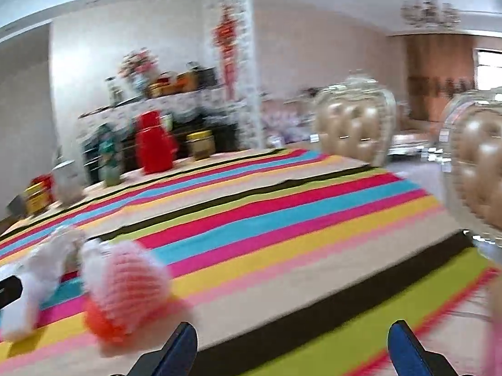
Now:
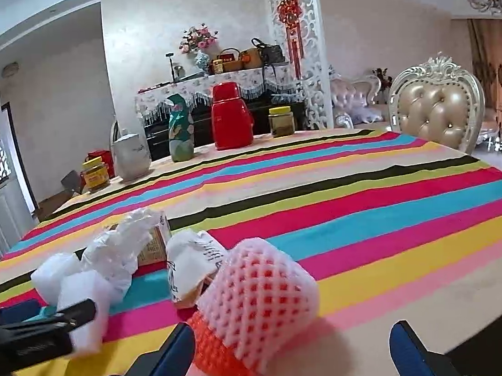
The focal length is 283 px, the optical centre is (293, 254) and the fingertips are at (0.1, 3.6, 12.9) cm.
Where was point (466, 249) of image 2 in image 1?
[320, 243]
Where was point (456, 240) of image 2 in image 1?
[314, 237]
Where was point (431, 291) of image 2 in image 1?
[274, 276]
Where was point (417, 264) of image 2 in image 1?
[269, 257]
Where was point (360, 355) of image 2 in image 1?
[204, 322]
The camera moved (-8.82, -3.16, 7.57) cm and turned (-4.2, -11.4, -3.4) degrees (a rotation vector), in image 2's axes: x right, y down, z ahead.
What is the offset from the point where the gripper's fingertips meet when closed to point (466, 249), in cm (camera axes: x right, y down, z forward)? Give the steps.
Same point in image 1: (320, 243)
Lens distortion: too large to triangulate
Depth by eye ≈ 28.5 cm
Right of the camera ≈ 20.0 cm
Down from the camera ≈ -0.5 cm
Offset = (right, down, depth) − fingertips = (20.0, -0.5, 28.5) − (0.1, 3.6, 12.9) = (19.9, -4.1, 15.6) cm
Between the fingers? no
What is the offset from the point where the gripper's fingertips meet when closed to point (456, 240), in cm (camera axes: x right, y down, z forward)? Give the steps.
Same point in image 1: (314, 237)
Lens distortion: too large to triangulate
Depth by eye ≈ 30.2 cm
Right of the camera ≈ 19.7 cm
Down from the camera ≈ -1.6 cm
Offset = (right, down, depth) − fingertips = (19.7, -1.6, 30.2) − (0.1, 3.6, 12.9) = (19.6, -5.2, 17.3) cm
Between the fingers? no
